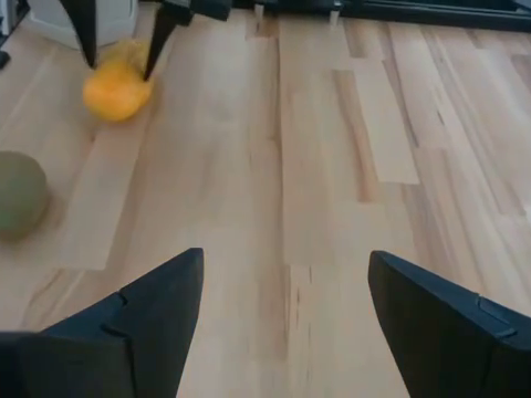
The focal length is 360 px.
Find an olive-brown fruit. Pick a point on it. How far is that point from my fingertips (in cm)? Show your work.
Where the fingertips would meet: at (294, 262), depth ≈ 10.9 cm
Olive-brown fruit: at (4, 192), depth ≈ 26.0 cm
Ahead = object depth − fingertip depth = 26.0 − 10.9 = 15.1 cm
Right of the fingertips ≈ -19.6 cm
Down from the fingertips ≈ -2.4 cm
Total distance = √(ahead² + right² + down²) = √(15.1² + (-19.6)² + (-2.4)²) = 24.9 cm
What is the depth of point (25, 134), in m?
0.35
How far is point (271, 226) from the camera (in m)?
0.31
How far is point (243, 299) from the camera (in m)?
0.27
